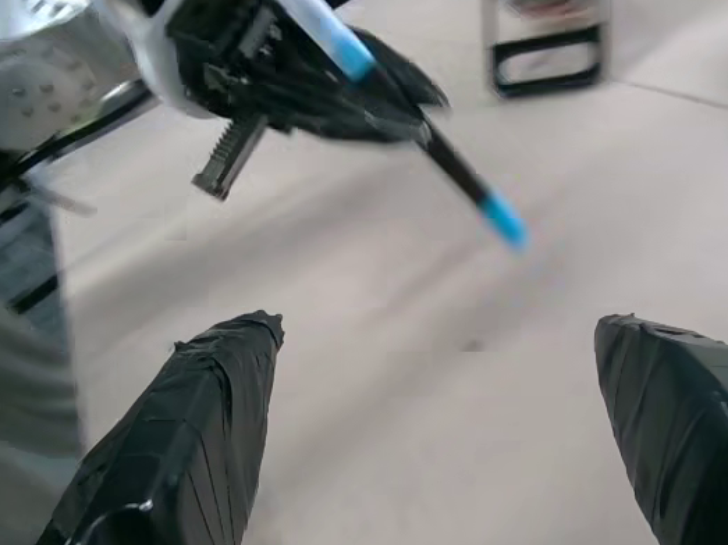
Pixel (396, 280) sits 285 millimeters from the camera.
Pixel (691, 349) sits 74 millimeters from the camera.
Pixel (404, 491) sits 202 millimeters from the camera.
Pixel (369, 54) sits 180 millimeters from the camera.
